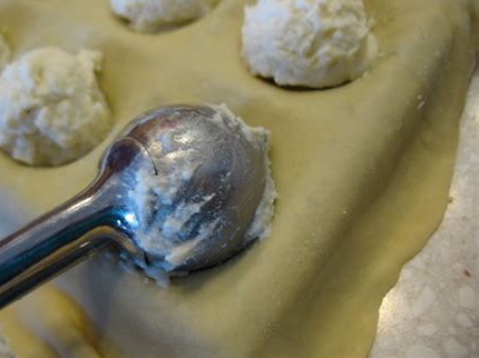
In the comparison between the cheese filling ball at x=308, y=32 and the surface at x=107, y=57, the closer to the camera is the cheese filling ball at x=308, y=32.
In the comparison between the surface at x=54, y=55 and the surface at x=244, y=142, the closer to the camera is the surface at x=244, y=142.
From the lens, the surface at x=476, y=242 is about 9 in away.
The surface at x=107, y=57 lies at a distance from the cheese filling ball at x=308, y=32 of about 3 in.
